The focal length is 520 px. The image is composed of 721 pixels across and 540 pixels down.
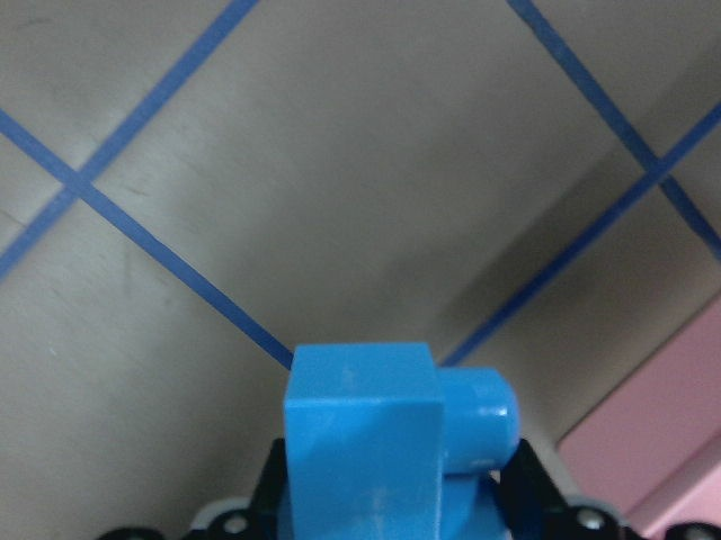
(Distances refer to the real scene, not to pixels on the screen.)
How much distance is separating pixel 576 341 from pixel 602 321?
2.1 centimetres

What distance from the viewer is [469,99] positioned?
0.305 meters

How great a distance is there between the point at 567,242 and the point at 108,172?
27.9 centimetres

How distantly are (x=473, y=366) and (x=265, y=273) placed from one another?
14.9 centimetres

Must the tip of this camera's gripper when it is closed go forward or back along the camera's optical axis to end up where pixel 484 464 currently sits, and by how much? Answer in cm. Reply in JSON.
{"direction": "back", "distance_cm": 2.2}

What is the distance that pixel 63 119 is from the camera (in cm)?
28.6

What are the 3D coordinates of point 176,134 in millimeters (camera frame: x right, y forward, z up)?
(-105, 294, 78)

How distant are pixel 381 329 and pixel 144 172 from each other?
0.169 m

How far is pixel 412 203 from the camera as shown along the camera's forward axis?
0.317 meters

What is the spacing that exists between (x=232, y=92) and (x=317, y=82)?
0.047 metres

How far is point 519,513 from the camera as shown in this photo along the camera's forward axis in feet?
0.426

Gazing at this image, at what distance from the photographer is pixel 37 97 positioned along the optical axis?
11.08 inches

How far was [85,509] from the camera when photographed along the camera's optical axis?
347 millimetres

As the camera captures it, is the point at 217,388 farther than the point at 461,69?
Yes

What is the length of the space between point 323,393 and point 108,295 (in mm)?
238

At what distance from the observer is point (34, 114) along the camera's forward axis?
11.16 inches

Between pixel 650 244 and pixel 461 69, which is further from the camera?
pixel 650 244

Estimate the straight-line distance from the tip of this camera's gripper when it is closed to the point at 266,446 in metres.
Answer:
0.212

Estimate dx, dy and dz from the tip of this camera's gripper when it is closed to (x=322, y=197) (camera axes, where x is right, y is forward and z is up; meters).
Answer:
(-0.037, 0.151, 0.102)

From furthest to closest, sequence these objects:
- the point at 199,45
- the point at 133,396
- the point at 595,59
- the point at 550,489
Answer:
the point at 133,396 > the point at 595,59 > the point at 199,45 > the point at 550,489

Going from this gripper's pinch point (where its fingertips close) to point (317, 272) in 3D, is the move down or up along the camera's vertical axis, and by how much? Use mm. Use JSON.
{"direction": "up", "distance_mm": 57}

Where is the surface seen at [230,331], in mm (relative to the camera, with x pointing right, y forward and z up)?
(-83, 325, -37)

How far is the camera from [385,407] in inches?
4.73

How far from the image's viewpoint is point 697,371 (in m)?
0.327

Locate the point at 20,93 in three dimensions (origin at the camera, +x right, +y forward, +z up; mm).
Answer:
(-185, 280, 96)

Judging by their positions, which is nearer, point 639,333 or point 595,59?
point 595,59

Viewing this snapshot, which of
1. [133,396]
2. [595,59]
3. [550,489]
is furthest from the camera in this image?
[133,396]
